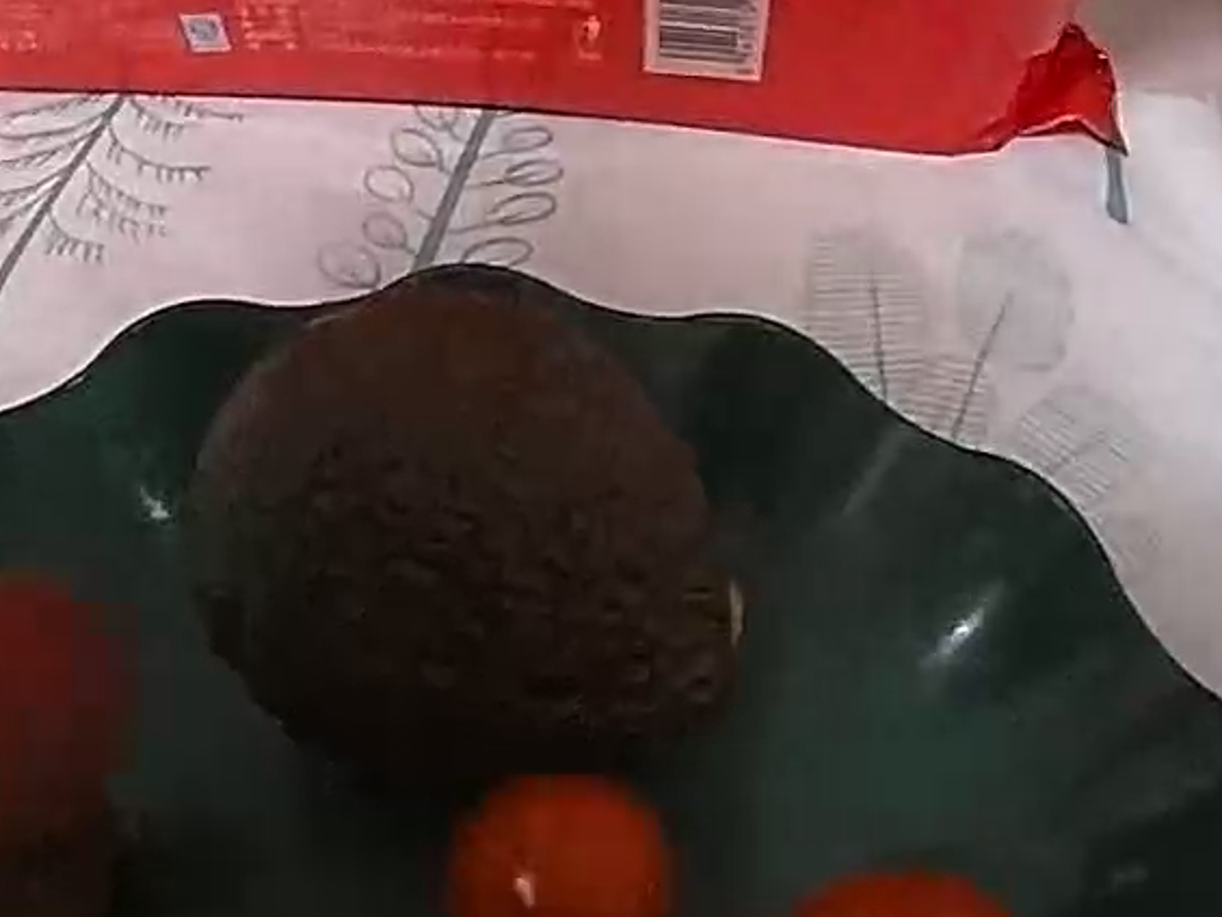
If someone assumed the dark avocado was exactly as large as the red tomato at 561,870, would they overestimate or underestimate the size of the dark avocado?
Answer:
Underestimate
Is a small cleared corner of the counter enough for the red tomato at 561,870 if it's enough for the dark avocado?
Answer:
Yes
